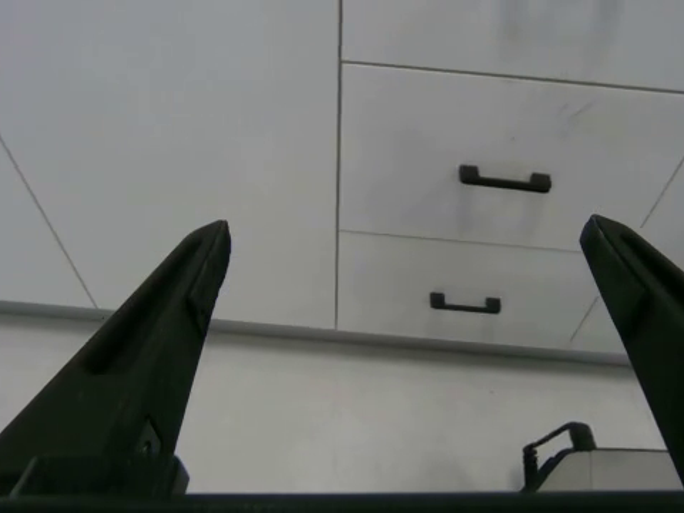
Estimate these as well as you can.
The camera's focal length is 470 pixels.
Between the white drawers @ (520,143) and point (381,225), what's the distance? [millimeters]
184
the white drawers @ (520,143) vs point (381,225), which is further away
point (381,225)
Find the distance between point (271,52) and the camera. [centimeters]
44.4
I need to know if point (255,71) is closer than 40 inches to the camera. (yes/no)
Yes
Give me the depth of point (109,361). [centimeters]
8.5
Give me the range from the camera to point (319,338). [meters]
0.790
